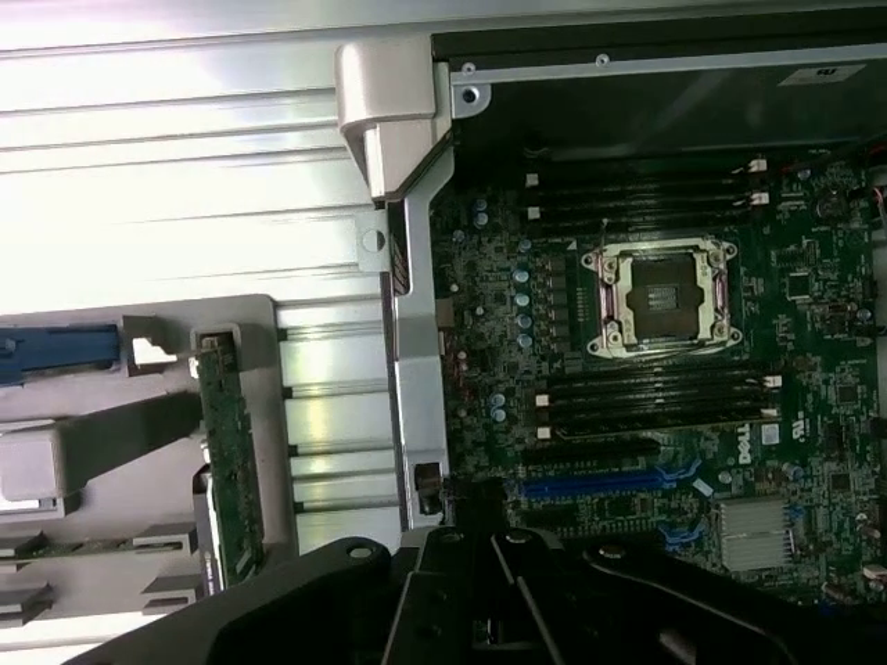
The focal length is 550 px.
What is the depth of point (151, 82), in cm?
36.3
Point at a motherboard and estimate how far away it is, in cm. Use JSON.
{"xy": [657, 326], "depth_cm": 35.1}
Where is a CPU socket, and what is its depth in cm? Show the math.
Pixel: (660, 287)
Opposite edges: (599, 301), (726, 293)
Apparent span = sqrt((726 - 599)^2 + (301 - 293)^2) = 127 px
Physical span: about 8.3 cm
Depth = focal length * physical span / apparent span = 550 * 8.3 / 127 = 35.9 cm
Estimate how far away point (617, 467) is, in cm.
35.6
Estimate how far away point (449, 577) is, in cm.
9.1
